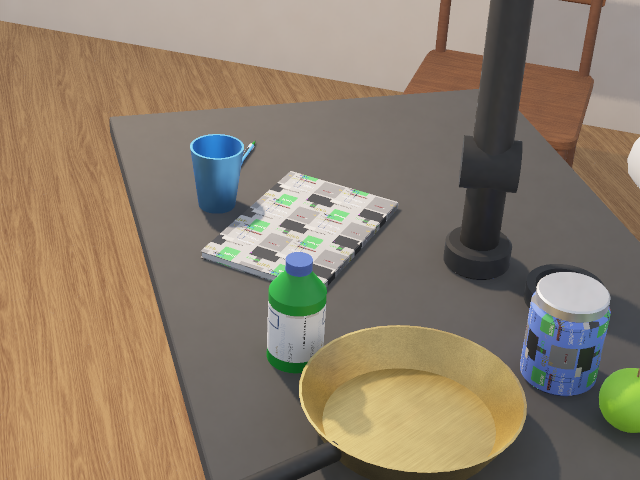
- Could you estimate how far the jar at <565, 333> is from the camera? Use m. Just the number.
= 1.28
- Compare the pan at <405, 406> with the cup at <216, 171>: which one is closer to the camera?
= pan
- How far is the point at <484, 130> from the jar at <565, 333>? Use m. Just the number.
= 0.29
- Could you estimate how far the point at <378, 313> is from the camera? Use m. Just the number.
= 1.45
- Please report the distance between the lens and the bottle at <295, 314>. Use m. Just the number.
= 1.30
